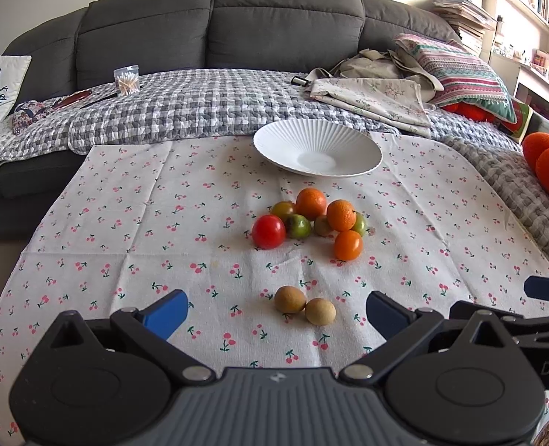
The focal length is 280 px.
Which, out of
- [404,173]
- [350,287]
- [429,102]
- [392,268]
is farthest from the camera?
[429,102]

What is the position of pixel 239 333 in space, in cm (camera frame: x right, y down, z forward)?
(-3.1, 9.9, 23.0)

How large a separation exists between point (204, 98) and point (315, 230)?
39.6 cm

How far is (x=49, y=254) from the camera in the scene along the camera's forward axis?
0.275 m

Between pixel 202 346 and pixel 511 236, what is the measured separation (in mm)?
473

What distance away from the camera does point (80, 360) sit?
0.180ft

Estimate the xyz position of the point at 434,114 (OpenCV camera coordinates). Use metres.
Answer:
(0.445, -0.305, 0.630)

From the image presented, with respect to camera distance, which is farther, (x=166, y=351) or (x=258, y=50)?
(x=258, y=50)

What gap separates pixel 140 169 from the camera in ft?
1.419

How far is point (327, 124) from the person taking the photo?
51.5 cm

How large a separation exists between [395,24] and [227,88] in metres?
0.851

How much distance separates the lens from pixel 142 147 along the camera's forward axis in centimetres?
49.4

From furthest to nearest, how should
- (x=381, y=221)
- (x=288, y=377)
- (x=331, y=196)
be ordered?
(x=331, y=196), (x=381, y=221), (x=288, y=377)

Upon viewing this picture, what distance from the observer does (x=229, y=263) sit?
0.293 metres

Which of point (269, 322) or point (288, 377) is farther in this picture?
point (269, 322)

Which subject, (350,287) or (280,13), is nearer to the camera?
(350,287)

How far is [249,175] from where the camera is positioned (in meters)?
0.420

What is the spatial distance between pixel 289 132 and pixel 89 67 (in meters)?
0.961

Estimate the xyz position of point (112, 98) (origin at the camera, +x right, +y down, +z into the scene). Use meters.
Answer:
(-0.431, -0.333, 0.586)

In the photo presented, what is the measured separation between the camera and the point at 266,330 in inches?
9.19

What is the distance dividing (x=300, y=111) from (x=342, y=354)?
0.487 metres

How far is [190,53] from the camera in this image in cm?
85.5

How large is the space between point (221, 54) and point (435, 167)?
83.3cm
